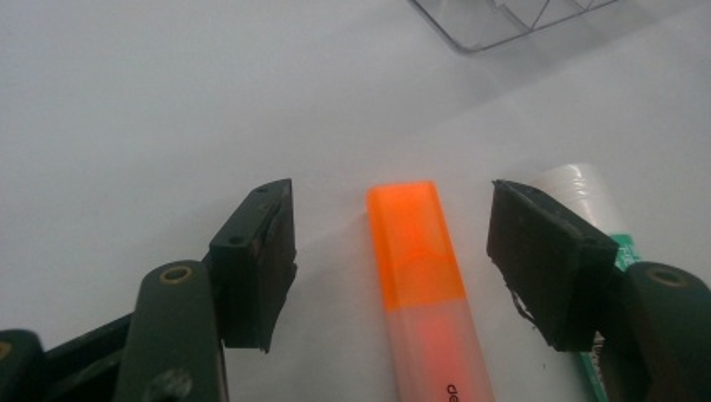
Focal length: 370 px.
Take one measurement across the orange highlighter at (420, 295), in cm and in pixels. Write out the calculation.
Physical span ≈ 2.4 cm
Endpoints: (385, 301), (464, 288)
Span in pixels = √((464 − 385)² + (301 − 288)²) = 80 px
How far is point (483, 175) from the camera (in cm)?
14.4
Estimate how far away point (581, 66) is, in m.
0.179
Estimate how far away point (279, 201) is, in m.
0.086
